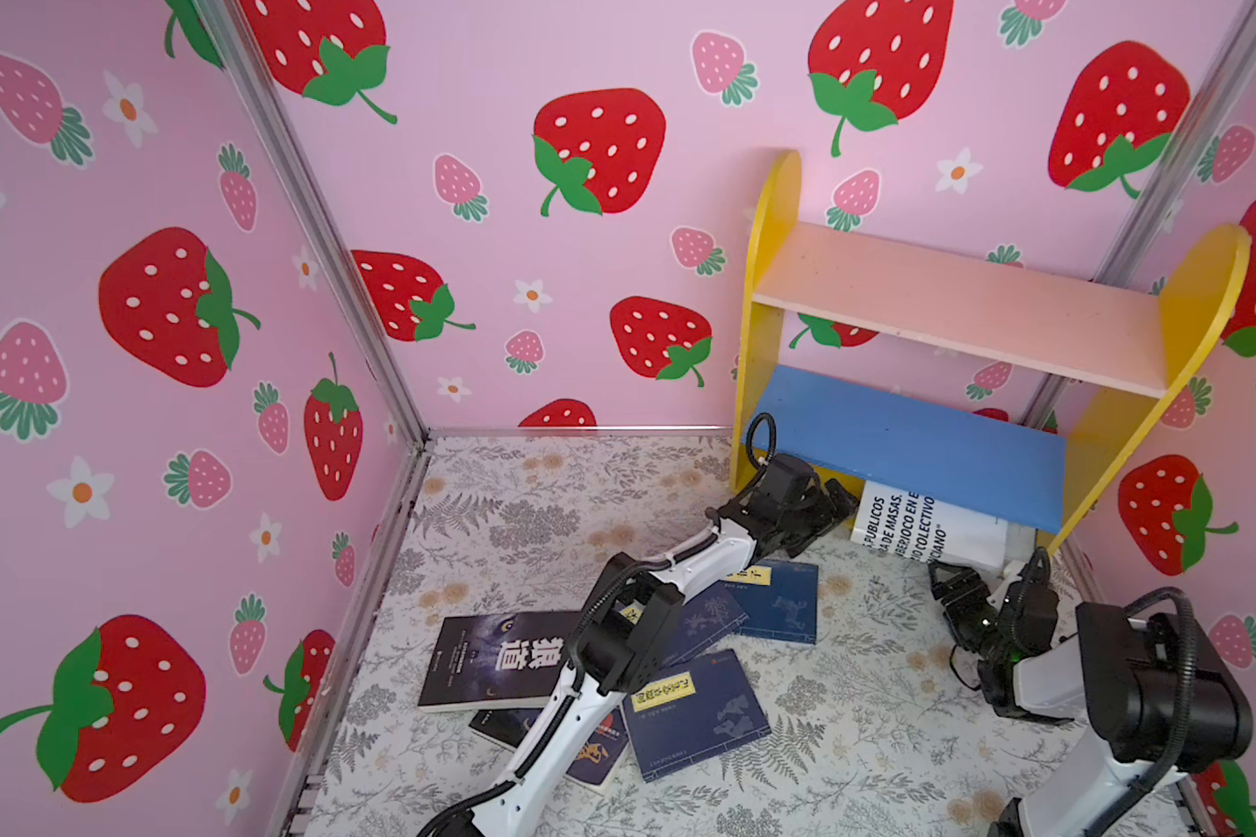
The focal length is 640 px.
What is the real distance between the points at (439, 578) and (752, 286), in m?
0.667
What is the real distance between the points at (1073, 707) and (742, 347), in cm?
59.3
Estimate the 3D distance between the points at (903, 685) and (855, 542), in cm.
22.3
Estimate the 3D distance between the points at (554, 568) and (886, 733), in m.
0.560
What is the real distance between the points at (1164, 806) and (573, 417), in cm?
109.7
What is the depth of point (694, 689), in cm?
90.0
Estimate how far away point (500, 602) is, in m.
1.010
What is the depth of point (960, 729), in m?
0.881
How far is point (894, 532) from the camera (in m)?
0.984
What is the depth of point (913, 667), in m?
0.941
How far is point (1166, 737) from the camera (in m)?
0.491
